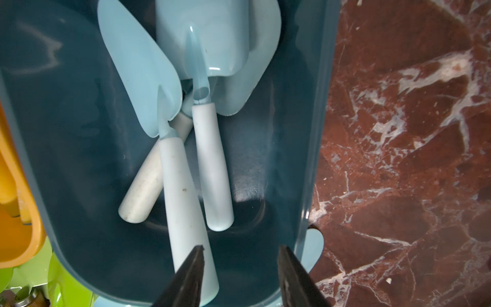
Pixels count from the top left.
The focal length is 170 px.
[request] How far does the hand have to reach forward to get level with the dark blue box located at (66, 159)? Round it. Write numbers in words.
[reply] four centimetres
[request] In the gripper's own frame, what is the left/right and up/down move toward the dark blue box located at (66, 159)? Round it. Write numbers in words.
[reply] twelve centimetres to the left, three centimetres up
